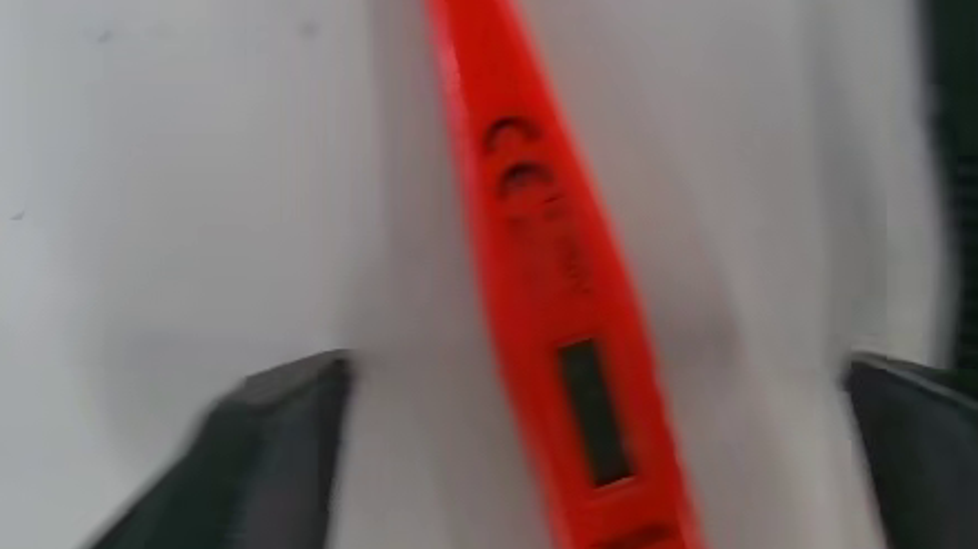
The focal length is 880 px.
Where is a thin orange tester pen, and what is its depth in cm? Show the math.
Location: (567, 356)
Edge pixels: (480, 290), (617, 253)
Size in the image = sqrt((617 - 480)**2 + (290 - 253)**2) = 142 px
Actual size ~ 1.5 cm
Distance from the camera = focal length * actual size / size in the image = 880 * 1.5 / 142 = 9.3 cm
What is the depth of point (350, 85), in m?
0.091
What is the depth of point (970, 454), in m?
0.078
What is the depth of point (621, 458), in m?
0.095
